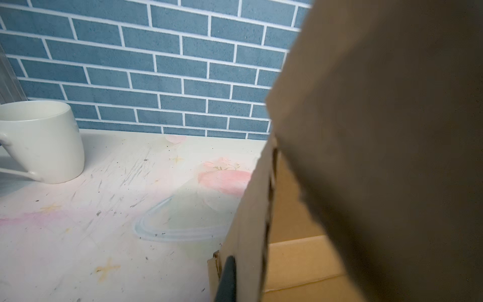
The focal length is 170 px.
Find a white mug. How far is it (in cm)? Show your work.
Pixel: (41, 140)
Edges: (42, 100), (42, 181)
Span in pixels = 181 - 100 = 81 px
Real span ≈ 11.7 cm
Depth = focal length · real span / span in pixels = 170 · 11.7 / 81 = 24.6 cm
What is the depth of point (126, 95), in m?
0.43
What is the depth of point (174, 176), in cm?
32.6
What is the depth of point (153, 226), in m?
0.23
